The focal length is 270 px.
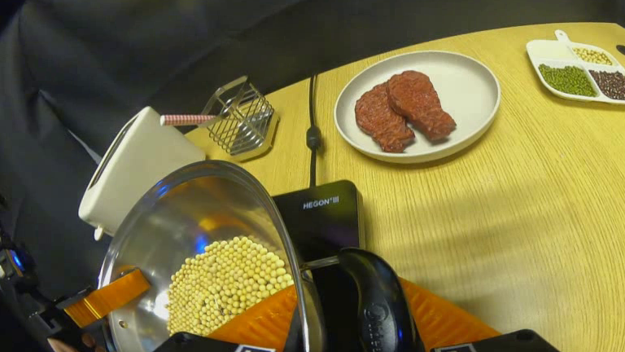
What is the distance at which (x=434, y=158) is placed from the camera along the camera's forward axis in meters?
0.225

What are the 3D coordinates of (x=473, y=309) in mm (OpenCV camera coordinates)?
(116, 117, 145)

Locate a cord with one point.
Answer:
(312,116)

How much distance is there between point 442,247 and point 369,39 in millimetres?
413

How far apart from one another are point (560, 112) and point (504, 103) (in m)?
0.073

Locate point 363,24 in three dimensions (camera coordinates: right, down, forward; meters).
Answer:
(0.079, -0.306, 0.383)

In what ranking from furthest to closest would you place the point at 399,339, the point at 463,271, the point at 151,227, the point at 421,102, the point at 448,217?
1. the point at 421,102
2. the point at 151,227
3. the point at 448,217
4. the point at 463,271
5. the point at 399,339

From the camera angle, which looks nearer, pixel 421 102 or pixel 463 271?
pixel 463 271

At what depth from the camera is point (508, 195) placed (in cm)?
18.1

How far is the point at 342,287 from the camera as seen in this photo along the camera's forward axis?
0.155 meters

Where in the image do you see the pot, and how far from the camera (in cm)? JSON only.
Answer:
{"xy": [196, 239], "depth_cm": 23.4}

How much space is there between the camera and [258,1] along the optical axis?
35.4 centimetres

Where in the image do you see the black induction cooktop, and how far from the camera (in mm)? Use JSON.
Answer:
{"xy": [323, 218], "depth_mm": 204}

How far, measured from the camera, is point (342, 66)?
0.460 metres

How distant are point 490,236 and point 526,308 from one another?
78 mm

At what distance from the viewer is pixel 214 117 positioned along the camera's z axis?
33.7 centimetres

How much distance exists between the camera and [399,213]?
0.753ft

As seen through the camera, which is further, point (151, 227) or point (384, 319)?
point (151, 227)

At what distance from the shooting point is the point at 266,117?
0.400m

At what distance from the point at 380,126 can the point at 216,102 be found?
29.0cm
